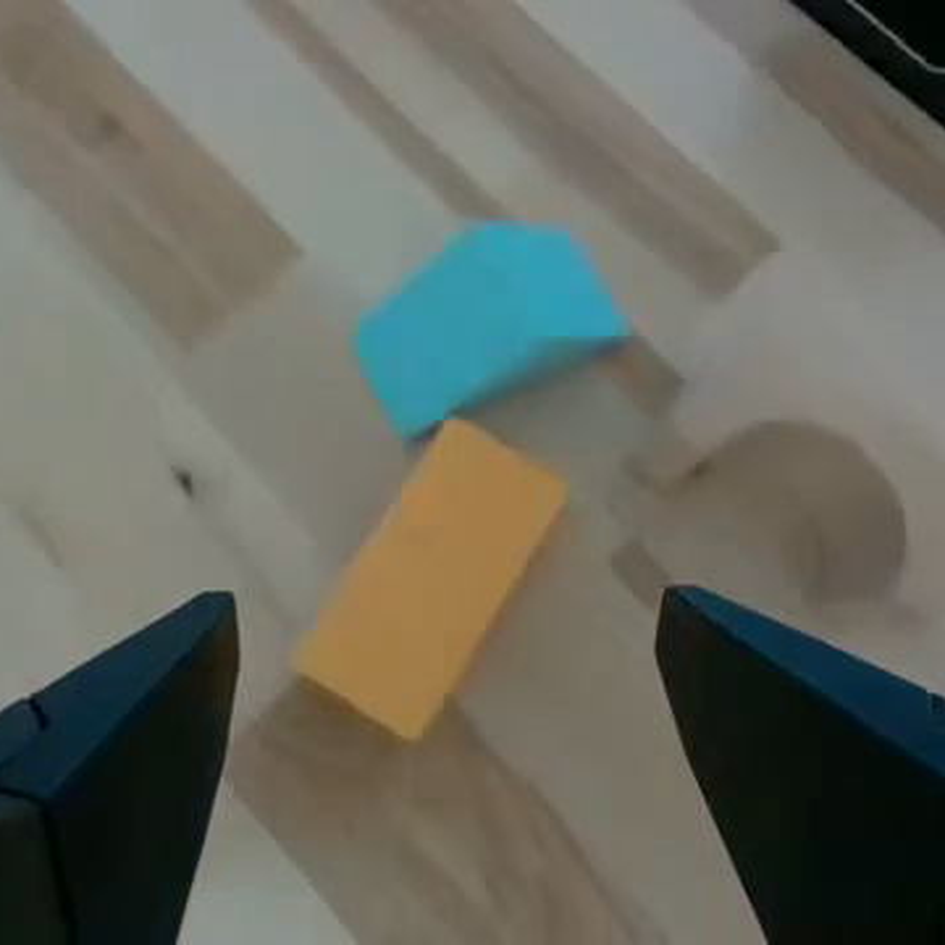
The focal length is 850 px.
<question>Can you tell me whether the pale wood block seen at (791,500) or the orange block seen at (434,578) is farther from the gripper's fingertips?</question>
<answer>pale wood block</answer>
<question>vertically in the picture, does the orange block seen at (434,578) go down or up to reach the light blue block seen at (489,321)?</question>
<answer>up</answer>
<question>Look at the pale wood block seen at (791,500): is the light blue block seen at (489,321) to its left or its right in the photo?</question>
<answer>left</answer>
